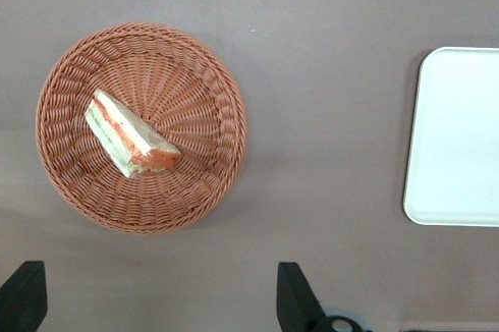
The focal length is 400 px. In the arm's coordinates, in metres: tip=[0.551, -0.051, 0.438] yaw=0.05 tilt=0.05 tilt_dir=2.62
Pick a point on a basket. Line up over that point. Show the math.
Basket: at (152, 65)
Going straight down, the gripper lands at: (196, 136)
Offset right in the picture ≈ -0.062 m
Offset up in the picture ≈ 0.104 m
Picture right, in the arm's axes = (cos(yaw), sin(yaw)) = (cos(0.05), sin(0.05)) = (0.999, 0.050)
Picture up, in the arm's axes = (-sin(yaw), cos(yaw)) = (-0.050, 0.999)
Move = offset right × picture right + offset up × picture up = -0.062 × (0.999, 0.050) + 0.104 × (-0.050, 0.999) = (-0.067, 0.101) m
New position = tip + move = (0.551, -0.051) + (-0.067, 0.101) = (0.484, 0.050) m
Distance to move = √((-0.067)² + 0.101²) = 0.121 m
Lined up before the move (within 0.02 m)? 0.121 ≥ 0.02, so no
